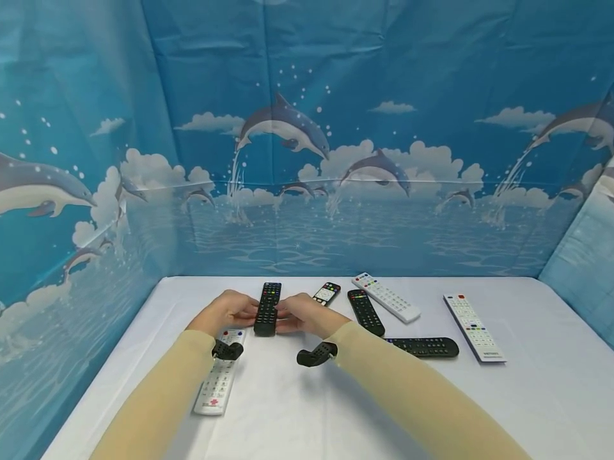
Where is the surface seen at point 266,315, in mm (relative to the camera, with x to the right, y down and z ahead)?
(-89, 211, 672)

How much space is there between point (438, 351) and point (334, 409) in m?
0.23

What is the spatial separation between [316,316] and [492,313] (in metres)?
0.44

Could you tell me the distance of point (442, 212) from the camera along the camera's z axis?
0.70 m

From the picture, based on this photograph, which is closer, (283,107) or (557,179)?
(283,107)

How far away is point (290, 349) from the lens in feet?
2.09

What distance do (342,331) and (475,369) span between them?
290 mm

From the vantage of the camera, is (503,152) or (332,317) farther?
(503,152)

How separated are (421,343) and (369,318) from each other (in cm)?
11.4

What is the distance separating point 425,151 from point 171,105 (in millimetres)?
506

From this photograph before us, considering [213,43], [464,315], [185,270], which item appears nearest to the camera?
[213,43]

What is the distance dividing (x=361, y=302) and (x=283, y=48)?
0.60m

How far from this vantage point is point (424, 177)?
0.66 meters

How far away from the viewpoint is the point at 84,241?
18.88 inches

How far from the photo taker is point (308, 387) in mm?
563

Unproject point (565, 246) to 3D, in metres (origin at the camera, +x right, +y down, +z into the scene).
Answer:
(0.591, 0.041, 0.711)

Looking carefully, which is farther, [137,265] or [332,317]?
[137,265]

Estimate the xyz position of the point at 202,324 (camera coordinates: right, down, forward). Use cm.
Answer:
(-18.5, 18.5, 53.2)

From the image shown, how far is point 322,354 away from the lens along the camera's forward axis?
490mm

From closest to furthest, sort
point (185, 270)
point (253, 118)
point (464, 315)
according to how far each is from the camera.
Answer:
1. point (253, 118)
2. point (464, 315)
3. point (185, 270)

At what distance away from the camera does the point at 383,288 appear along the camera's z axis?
2.460 ft

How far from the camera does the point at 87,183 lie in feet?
1.55

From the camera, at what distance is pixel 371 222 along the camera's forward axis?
28.81 inches
